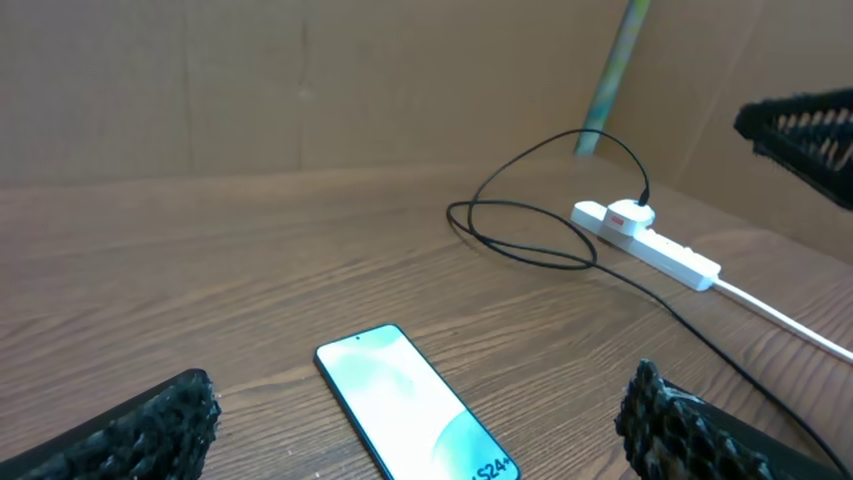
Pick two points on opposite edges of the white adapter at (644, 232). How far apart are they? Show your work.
Real size ≈ 19.6 cm
Edges: (588, 201), (717, 273)
Size in pixels = √((717 − 588)² + (273 − 201)²) = 148 px
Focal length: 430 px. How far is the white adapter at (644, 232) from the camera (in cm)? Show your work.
Depth = focal length × real size ÷ size in pixels = 430 × 19.6 ÷ 148 = 56.9 cm
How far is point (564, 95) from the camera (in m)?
0.912
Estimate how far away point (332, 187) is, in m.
0.613
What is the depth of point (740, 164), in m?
0.821
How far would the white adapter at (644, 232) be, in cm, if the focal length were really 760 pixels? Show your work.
Depth = focal length × real size ÷ size in pixels = 760 × 19.6 ÷ 148 = 100.6 cm
